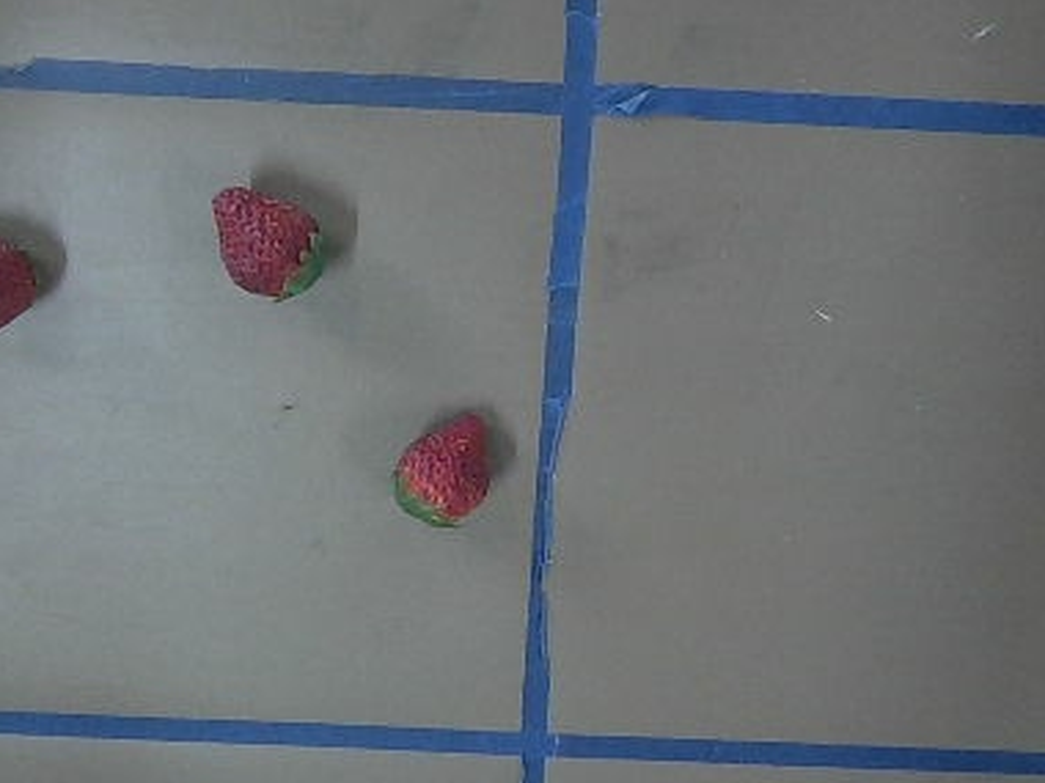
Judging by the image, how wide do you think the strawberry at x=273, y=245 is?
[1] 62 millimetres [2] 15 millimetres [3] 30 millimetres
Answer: 3
